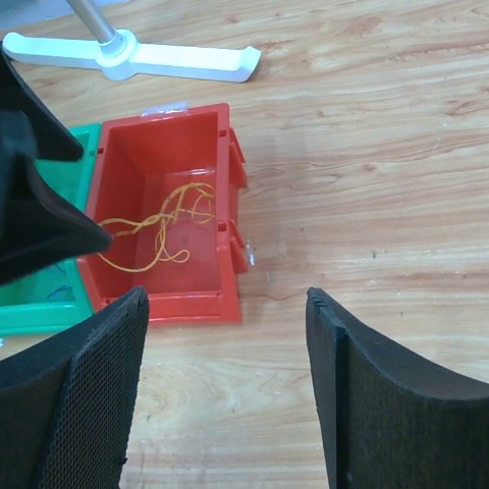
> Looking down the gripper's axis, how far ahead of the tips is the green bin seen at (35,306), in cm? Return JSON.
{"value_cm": 11.5}
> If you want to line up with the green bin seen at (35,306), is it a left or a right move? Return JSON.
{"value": "left"}
